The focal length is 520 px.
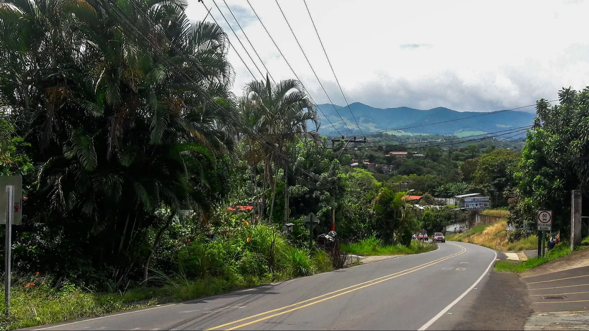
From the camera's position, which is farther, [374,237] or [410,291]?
[374,237]

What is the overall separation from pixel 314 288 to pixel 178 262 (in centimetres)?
511

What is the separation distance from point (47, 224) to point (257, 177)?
19.5 m

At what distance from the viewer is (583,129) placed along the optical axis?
2531cm

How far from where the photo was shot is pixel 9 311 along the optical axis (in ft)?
34.4

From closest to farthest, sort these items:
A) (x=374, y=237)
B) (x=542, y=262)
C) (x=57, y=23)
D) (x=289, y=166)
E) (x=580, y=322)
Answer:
(x=580, y=322)
(x=57, y=23)
(x=542, y=262)
(x=289, y=166)
(x=374, y=237)

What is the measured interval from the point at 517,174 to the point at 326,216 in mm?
12666

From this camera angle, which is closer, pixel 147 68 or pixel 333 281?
pixel 147 68

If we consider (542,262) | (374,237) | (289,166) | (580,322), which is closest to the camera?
(580,322)

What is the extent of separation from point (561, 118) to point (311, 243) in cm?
1601

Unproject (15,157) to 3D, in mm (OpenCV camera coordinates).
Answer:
(-7125, -212, 13156)

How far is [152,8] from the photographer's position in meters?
17.0

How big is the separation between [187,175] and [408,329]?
30.2 ft

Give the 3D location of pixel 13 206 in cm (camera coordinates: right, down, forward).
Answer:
(-582, 85, 1067)

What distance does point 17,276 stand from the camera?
1377cm

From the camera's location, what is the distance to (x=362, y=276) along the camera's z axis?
70.8ft

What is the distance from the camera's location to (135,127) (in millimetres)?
16766

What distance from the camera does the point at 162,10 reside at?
17.1 m

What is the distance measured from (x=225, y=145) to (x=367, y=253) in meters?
25.3

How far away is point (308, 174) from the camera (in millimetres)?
34188

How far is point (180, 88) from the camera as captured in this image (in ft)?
56.3

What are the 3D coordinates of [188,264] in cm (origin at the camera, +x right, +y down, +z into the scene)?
(-371, 348, 1809)

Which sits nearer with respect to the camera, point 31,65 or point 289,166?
point 31,65
